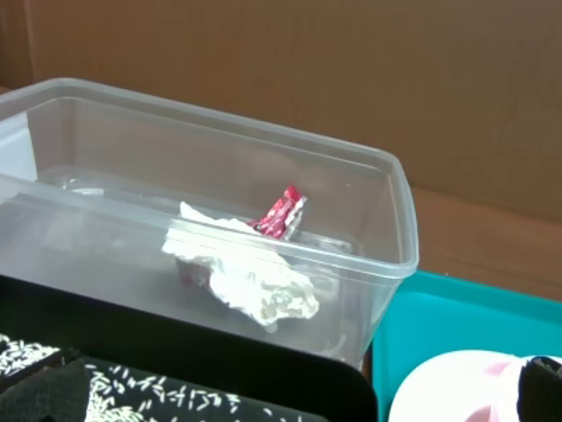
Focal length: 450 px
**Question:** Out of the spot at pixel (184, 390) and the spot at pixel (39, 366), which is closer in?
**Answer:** The spot at pixel (39, 366) is the nearer one.

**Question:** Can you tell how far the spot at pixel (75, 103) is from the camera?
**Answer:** Maybe 0.411 metres.

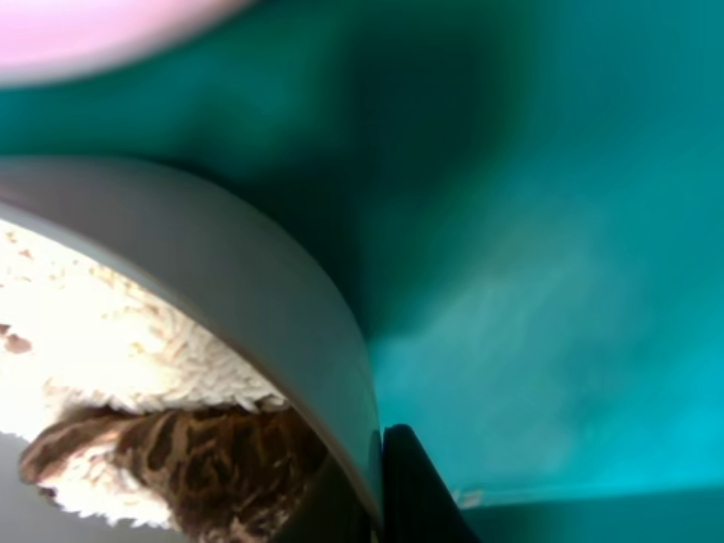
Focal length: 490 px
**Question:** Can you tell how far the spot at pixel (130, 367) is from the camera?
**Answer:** Maybe 0.097 metres.

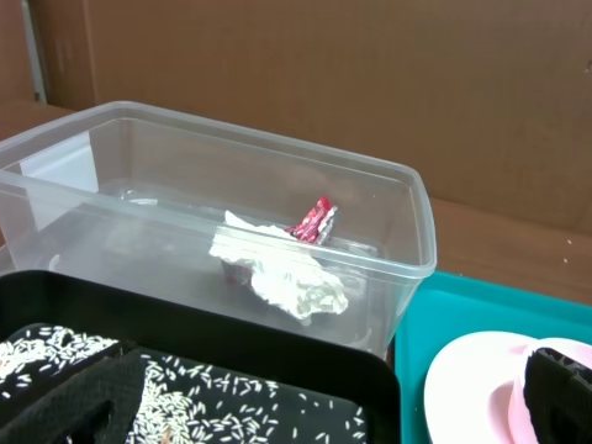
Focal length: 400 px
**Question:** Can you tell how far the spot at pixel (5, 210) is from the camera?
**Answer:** Maybe 0.287 metres.

